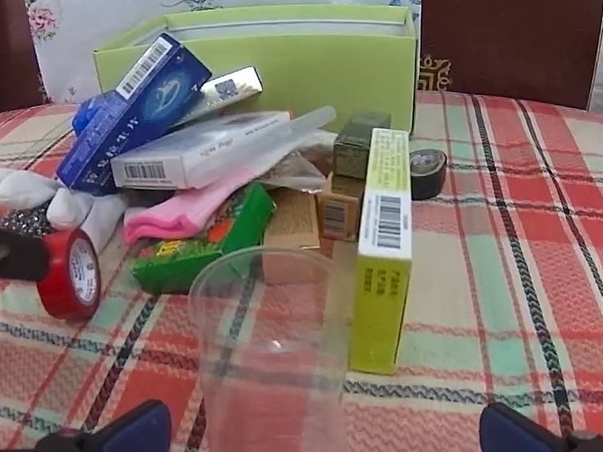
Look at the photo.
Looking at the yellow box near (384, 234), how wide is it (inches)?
0.8 inches
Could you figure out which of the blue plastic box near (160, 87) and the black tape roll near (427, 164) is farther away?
the black tape roll
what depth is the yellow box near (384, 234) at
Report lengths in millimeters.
182 millimeters
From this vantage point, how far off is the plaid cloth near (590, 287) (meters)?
0.256 meters
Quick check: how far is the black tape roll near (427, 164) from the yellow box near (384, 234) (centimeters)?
16.7 centimeters
